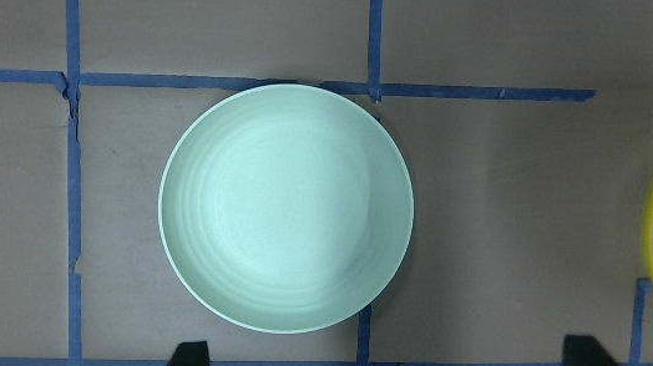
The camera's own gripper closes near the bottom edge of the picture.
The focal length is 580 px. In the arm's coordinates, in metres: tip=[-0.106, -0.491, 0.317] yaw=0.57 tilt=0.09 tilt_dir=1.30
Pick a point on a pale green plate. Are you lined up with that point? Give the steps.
Pale green plate: pixel (288, 203)
Going straight down, the gripper lands at: (330, 197)
Error right in the picture ~ -0.035 m
Error up in the picture ~ -0.005 m
Picture right, in the arm's axes = (cos(yaw), sin(yaw)) = (cos(0.57), sin(0.57)) = (0.842, 0.540)
Picture up, in the arm's axes = (-sin(yaw), cos(yaw)) = (-0.540, 0.842)
Move = error right * picture right + error up * picture up = -0.035 * (0.842, 0.540) + (-0.005) * (-0.540, 0.842) = (-0.027, -0.023) m
Goal = tip + move = (-0.106, -0.491) + (-0.027, -0.023) = (-0.133, -0.514) m
Length of the move = sqrt((-0.027)**2 + (-0.023)**2) = 0.035 m
Lined up (within 0.02 m)? 0.035 >= 0.02, so no
